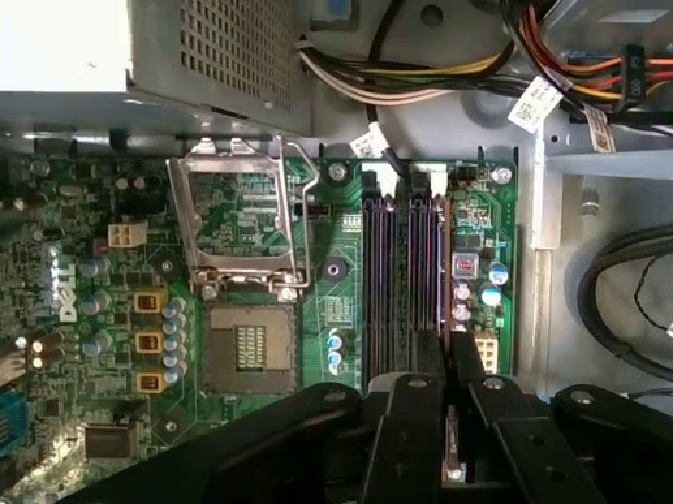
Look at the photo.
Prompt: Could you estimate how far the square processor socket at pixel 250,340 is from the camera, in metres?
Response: Maybe 0.23 metres.

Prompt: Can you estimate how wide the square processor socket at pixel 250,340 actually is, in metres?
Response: 0.04 metres wide.

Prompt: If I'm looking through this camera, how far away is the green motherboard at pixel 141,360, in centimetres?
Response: Estimated at 23 centimetres.

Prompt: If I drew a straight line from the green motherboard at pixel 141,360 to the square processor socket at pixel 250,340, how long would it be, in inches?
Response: Roughly 2 inches.

